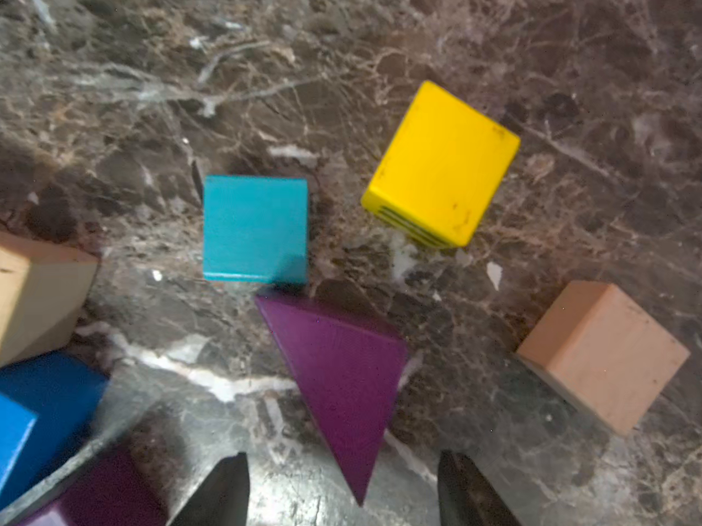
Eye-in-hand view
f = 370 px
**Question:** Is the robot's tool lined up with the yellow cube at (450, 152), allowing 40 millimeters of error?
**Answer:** no

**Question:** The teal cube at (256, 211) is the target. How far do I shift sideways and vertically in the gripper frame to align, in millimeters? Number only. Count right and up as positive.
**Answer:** [-24, 53]

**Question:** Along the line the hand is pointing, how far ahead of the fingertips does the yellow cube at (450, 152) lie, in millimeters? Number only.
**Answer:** 33

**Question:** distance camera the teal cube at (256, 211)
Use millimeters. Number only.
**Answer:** 107

